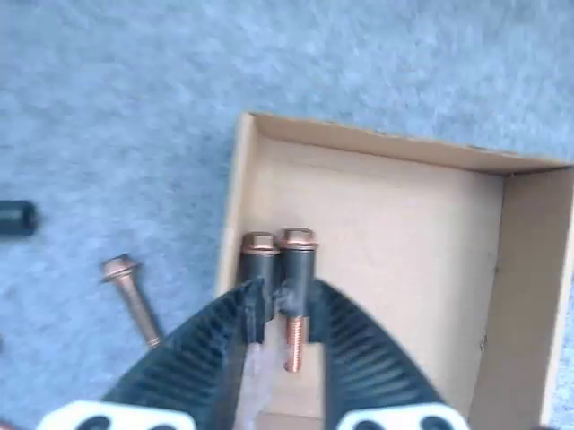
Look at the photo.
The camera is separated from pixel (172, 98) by 21.2 centimetres.
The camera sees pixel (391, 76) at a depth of 22.0 centimetres.
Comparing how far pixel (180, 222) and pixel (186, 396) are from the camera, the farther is pixel (180, 222).
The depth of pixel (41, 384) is 21.2 centimetres.
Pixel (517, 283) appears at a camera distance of 20.8 centimetres.
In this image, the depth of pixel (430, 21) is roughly 22.0 centimetres.
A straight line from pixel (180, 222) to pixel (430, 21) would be 17.3 centimetres long.
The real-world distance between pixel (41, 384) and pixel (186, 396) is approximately 18.0 centimetres.
